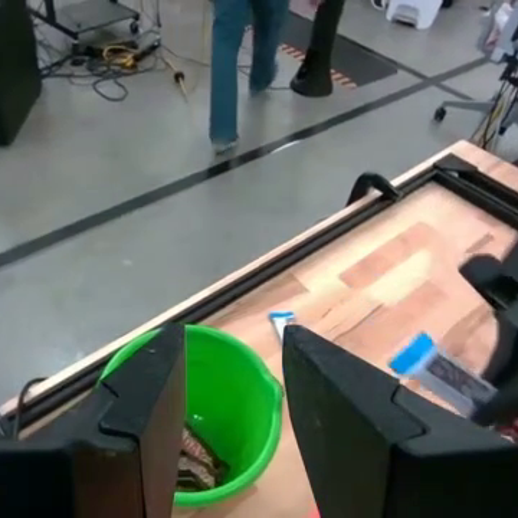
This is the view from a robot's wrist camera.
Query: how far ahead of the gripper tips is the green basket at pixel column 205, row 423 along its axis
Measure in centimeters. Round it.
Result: Roughly 33 cm.
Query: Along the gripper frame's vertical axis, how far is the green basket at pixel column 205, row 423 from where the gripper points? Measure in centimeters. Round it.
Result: Down: 29 cm.
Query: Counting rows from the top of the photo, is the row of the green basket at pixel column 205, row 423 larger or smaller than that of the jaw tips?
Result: Larger.
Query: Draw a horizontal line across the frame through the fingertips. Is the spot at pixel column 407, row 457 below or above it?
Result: Below.
